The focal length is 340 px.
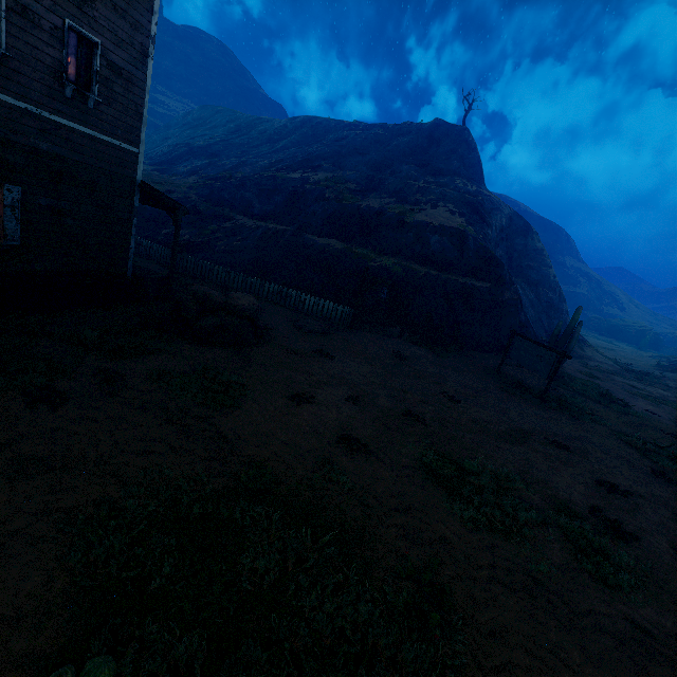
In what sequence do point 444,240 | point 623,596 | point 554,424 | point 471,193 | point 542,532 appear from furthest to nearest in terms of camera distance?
point 471,193, point 444,240, point 554,424, point 542,532, point 623,596

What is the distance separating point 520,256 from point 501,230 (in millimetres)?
4730

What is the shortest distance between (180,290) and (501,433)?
1105cm

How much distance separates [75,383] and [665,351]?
4157 inches

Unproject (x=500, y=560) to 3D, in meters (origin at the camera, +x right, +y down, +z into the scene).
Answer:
(2.53, 3.46, 5.28)

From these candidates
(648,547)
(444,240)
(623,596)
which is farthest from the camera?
(444,240)

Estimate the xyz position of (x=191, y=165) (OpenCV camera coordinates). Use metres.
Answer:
(-17.62, -20.80, 40.72)

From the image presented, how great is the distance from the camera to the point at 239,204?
29688 millimetres

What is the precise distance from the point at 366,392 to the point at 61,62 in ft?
36.9

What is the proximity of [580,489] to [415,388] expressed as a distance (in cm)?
502

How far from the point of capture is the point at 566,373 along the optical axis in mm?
20906

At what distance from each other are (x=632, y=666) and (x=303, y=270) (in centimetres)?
1850

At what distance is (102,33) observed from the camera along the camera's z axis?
8.63 meters

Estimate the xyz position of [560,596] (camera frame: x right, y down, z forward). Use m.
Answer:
(3.24, 3.76, 4.94)

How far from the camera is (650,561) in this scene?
245 inches

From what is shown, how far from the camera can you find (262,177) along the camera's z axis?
32.2 metres

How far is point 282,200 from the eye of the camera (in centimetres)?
2919

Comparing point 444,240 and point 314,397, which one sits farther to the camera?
point 444,240

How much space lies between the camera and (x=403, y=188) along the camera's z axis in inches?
1214

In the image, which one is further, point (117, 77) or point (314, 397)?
point (117, 77)

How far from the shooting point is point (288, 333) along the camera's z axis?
13.6 metres

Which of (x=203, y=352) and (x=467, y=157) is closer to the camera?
(x=203, y=352)

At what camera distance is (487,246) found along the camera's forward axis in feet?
78.8
